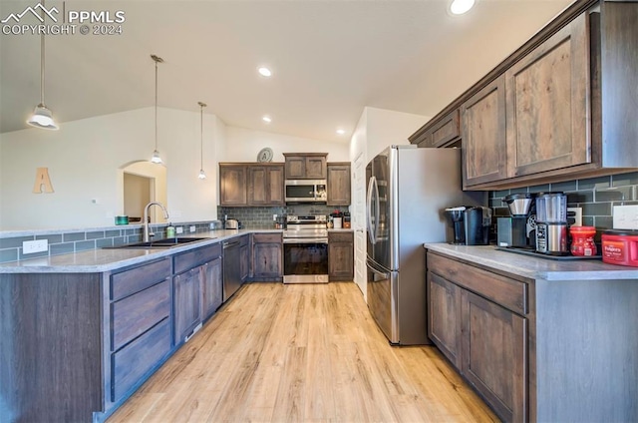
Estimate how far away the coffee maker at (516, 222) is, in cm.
173.2
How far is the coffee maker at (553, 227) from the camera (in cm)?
143.8
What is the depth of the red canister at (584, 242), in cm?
135.7
